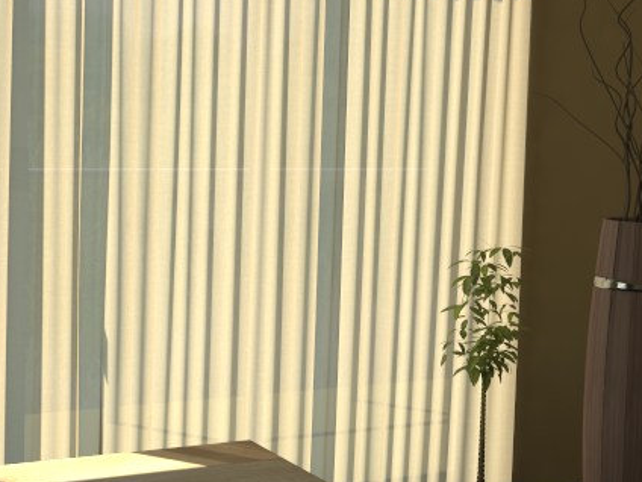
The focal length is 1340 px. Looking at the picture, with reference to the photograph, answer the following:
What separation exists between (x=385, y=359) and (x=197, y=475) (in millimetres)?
1100

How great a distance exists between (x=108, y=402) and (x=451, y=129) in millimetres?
1335

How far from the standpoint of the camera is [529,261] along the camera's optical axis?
4.39 m

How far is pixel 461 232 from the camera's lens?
4188 mm

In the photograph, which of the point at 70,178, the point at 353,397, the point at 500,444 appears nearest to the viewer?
the point at 70,178

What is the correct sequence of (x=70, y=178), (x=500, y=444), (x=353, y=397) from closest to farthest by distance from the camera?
(x=70, y=178), (x=353, y=397), (x=500, y=444)

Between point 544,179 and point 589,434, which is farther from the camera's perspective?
point 544,179

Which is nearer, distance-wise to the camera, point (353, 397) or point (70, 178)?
point (70, 178)

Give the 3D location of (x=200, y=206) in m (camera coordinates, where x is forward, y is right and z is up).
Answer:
(3.75, -0.34, 0.10)

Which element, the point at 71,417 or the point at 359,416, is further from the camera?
the point at 359,416

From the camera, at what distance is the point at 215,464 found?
3.23 metres

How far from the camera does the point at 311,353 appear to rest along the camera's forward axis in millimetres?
3974

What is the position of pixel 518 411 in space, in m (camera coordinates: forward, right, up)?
(4.43, 0.65, -0.56)

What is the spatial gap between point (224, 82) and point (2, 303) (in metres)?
0.87

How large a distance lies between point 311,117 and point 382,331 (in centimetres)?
69

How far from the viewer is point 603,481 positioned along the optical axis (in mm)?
3677

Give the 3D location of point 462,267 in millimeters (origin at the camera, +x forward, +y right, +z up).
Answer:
(4203, 440, -82)

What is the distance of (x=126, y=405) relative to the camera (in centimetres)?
371

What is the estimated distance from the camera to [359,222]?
402 cm

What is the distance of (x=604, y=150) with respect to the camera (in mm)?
4494

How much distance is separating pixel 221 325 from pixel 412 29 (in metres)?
1.06

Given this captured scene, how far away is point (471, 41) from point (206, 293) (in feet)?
3.74

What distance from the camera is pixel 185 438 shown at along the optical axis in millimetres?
3815
